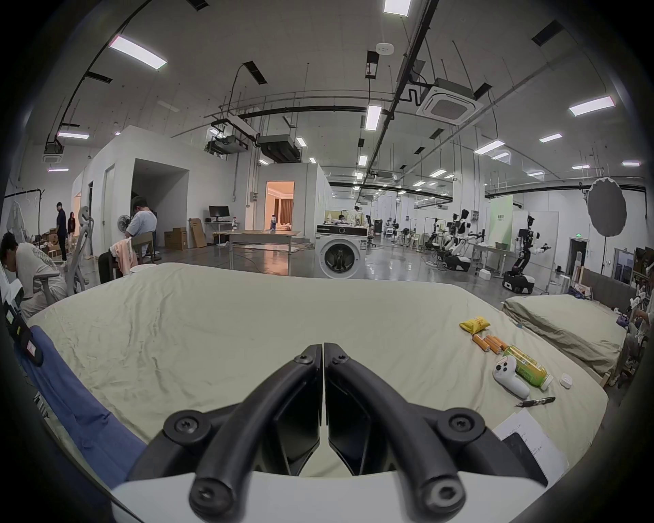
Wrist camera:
Of point x=212, y=181 and point x=273, y=188, which lies nearer to the camera? Point x=212, y=181
Guess how far point x=412, y=188 is from the lens. 7.69 metres
I'd like the distance from the camera to point x=162, y=231. 4.63 metres
need distance point x=426, y=348 to point x=162, y=231 7.01 metres
closer one? point x=386, y=202 / point x=228, y=195 Point x=228, y=195
Give me the range from the camera to point x=426, y=348. 0.45 metres
